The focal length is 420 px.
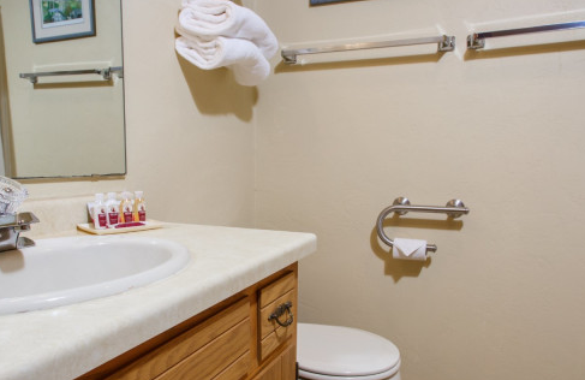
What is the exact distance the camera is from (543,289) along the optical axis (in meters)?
1.45

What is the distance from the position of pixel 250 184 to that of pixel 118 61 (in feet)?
2.64

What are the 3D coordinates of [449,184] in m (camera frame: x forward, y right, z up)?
(1.54, 0.57, 0.02)

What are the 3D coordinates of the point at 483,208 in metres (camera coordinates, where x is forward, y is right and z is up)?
(1.51, 0.68, -0.07)

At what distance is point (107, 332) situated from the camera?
43cm

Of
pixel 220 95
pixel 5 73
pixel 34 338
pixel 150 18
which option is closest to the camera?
pixel 34 338

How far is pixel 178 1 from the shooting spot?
51.8 inches

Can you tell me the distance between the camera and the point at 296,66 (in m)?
1.72

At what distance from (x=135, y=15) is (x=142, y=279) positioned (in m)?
0.87

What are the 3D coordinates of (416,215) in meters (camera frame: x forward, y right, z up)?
(1.59, 0.47, -0.10)

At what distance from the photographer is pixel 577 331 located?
4.66ft

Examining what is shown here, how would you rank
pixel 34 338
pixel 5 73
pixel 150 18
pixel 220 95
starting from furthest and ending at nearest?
pixel 220 95 > pixel 150 18 > pixel 5 73 > pixel 34 338

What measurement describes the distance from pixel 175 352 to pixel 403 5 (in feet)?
4.78

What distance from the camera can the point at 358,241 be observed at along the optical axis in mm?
1669

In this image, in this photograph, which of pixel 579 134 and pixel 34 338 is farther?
pixel 579 134

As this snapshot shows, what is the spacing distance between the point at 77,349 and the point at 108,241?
1.64 feet

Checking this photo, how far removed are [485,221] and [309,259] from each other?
0.70 meters

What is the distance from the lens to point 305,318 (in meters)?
1.79

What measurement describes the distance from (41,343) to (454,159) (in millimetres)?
1430

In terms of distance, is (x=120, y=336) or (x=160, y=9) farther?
(x=160, y=9)

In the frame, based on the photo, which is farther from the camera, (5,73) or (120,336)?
(5,73)

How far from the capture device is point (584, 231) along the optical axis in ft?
4.58

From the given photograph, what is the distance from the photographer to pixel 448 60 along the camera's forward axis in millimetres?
1520
